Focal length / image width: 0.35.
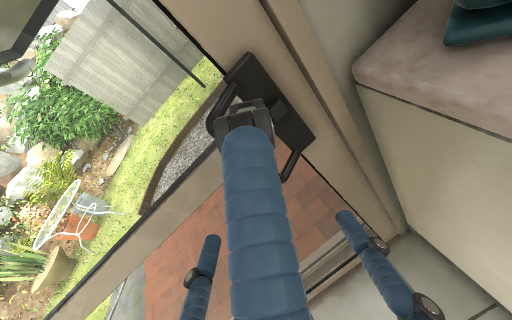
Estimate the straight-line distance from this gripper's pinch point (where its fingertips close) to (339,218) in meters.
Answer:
0.065

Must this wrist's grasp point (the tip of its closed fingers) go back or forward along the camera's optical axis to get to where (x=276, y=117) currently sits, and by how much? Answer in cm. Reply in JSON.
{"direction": "forward", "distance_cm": 5.5}

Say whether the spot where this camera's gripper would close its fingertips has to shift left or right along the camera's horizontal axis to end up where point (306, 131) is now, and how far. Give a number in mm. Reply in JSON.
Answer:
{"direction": "right", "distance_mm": 59}

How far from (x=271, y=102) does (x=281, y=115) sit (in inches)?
0.74

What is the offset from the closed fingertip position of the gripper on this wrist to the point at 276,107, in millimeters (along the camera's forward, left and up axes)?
(47, -11, 91)

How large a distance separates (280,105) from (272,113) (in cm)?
1.2

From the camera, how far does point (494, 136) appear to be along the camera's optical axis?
156mm

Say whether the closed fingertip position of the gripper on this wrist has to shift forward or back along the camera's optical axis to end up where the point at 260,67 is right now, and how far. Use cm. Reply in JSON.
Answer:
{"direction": "forward", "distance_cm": 2.9}

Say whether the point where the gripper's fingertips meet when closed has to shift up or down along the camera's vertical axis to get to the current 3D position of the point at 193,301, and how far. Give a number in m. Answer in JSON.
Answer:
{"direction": "down", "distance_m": 0.062}

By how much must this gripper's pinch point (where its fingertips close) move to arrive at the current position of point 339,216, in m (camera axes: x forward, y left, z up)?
(0.002, -0.062, -0.019)

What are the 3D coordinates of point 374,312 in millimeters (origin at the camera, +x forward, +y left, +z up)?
(790, -477, -613)

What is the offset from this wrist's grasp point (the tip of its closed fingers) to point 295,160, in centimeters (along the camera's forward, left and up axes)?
(11.3, -4.5, 3.1)

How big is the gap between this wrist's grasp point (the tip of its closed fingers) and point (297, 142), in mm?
133

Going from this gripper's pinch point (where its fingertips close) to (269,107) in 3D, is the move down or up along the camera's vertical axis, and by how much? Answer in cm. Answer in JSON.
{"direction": "up", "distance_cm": 9.1}

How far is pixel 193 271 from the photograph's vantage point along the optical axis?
15.4 cm

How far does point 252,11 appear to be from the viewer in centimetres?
18.3

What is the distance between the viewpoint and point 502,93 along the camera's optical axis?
5.47 inches

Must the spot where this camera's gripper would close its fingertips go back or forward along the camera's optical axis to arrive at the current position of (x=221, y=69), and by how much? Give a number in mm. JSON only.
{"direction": "forward", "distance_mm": 39}

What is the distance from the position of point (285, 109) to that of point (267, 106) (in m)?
0.021

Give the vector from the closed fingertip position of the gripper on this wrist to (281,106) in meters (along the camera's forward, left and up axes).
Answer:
(0.049, -0.017, 0.092)
